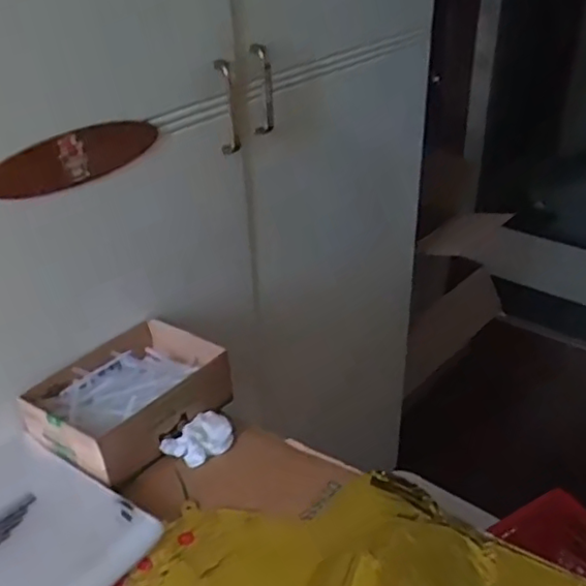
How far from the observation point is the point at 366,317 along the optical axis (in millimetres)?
1405

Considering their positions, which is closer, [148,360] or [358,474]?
[358,474]

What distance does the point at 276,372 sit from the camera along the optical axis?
57.50 inches

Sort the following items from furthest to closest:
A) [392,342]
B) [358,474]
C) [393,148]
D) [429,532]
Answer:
[392,342] → [393,148] → [358,474] → [429,532]

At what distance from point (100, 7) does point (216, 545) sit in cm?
55.5

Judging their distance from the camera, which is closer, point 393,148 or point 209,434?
point 209,434

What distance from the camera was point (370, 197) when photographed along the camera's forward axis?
1293 mm

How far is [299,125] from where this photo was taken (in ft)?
4.32

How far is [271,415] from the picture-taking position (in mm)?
1468

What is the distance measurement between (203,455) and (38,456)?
16.3 cm

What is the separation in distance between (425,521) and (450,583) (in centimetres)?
6.4

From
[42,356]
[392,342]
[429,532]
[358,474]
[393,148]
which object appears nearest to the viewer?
[429,532]

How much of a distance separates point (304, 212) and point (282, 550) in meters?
0.92

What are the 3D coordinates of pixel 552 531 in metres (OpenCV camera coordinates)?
(0.406, 0.374, 0.991)

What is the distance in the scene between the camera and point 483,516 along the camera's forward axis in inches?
43.97

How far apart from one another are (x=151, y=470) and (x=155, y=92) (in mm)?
414

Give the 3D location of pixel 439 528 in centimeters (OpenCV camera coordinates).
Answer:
(13.4, 21.5, 57.9)

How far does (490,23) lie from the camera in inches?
103.34

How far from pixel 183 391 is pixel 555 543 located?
2.230ft

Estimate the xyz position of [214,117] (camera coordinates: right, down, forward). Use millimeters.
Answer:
(-89, -199, 781)

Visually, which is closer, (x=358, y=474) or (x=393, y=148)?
(x=358, y=474)

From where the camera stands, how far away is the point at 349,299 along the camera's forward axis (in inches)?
55.34

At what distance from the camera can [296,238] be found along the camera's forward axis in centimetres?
141.9
